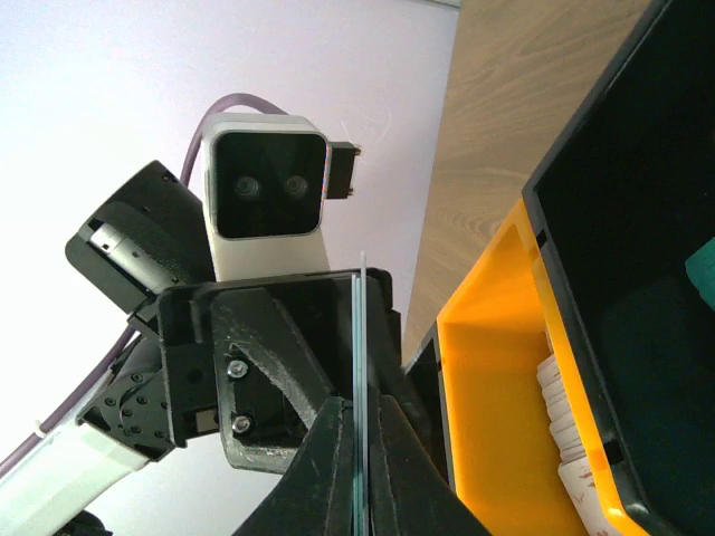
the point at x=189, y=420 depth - 6.8 inches
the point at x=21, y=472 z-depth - 11.4 inches
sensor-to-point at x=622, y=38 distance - 10.6 inches
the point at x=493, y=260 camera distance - 9.6 inches
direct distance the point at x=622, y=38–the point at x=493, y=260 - 6.6 inches
